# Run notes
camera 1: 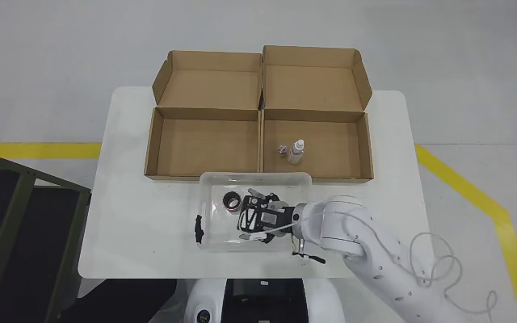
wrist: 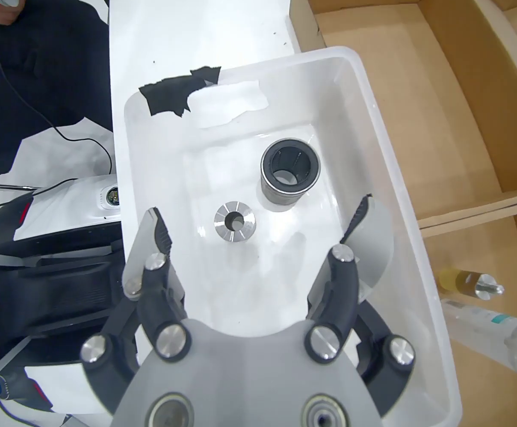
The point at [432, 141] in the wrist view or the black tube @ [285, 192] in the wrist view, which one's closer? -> The black tube @ [285, 192] in the wrist view
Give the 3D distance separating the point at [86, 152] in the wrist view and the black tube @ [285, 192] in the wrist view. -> Roughly 108.7 centimetres
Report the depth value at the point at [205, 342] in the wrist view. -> Roughly 6.0 centimetres
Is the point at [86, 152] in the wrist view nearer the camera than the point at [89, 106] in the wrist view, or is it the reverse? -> The point at [89, 106] in the wrist view
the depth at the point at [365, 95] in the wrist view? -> Roughly 14.8 centimetres
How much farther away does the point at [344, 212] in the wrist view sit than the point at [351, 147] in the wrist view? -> Roughly 4.4 centimetres
